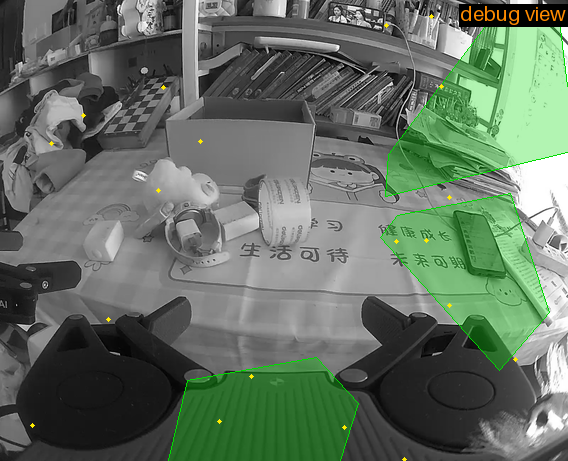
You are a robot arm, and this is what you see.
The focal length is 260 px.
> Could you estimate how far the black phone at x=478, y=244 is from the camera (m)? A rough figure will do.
0.34
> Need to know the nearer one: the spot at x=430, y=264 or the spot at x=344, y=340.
spot at x=344, y=340
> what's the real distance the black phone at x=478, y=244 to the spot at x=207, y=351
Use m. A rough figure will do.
0.43
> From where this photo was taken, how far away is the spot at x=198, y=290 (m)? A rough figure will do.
0.27
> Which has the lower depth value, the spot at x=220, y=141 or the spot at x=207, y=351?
spot at x=207, y=351
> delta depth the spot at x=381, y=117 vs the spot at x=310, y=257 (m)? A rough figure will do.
0.35
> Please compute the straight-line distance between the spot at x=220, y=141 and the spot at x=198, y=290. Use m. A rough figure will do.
0.23
